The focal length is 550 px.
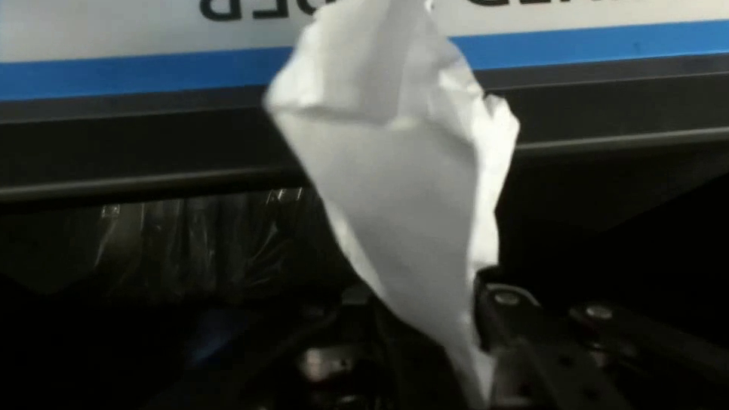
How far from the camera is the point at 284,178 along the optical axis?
14.6cm

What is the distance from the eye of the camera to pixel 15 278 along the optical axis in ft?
0.942

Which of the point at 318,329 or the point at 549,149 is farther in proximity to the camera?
the point at 549,149

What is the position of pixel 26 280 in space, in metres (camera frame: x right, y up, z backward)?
(-0.190, -0.042, -0.297)

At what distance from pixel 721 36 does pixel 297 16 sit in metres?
0.129

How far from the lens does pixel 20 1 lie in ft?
0.460

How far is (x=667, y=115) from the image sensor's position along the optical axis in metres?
0.167

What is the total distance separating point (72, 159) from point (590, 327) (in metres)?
0.125

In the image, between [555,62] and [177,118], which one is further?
[555,62]

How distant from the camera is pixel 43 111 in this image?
0.134 m

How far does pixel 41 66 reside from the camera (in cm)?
13.7

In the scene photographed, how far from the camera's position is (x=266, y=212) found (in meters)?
0.508

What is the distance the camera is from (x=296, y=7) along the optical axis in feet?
0.507

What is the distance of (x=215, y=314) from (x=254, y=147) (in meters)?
0.376

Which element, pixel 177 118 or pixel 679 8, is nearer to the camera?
pixel 177 118

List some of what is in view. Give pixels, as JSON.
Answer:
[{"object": "crumpled white tissue", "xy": [393, 149]}]

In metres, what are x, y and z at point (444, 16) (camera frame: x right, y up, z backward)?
(0.023, 0.055, -0.162)

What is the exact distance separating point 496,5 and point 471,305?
0.093 m
